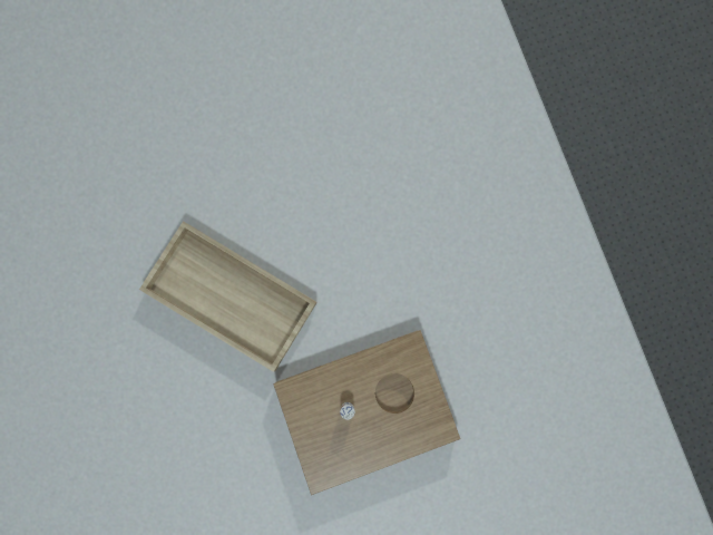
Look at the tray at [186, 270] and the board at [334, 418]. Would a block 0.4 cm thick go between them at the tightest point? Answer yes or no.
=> Yes.
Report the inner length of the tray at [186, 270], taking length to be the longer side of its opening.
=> 10.6 cm.
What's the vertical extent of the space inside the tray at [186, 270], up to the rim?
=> 1.1 cm.
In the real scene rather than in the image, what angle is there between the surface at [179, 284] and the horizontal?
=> 0 deg.
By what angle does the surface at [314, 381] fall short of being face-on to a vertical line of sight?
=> 0 deg.
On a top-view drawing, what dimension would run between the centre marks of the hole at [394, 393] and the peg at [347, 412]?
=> 3.5 cm.
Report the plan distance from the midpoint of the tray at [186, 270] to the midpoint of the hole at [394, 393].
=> 13.7 cm.
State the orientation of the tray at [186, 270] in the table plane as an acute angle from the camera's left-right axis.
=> 31 deg.
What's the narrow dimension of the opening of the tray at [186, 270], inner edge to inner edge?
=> 5.1 cm.
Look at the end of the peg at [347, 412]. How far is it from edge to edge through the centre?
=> 1.0 cm.
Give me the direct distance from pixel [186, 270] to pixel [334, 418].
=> 15.3 cm.
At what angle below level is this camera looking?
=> 84 deg.
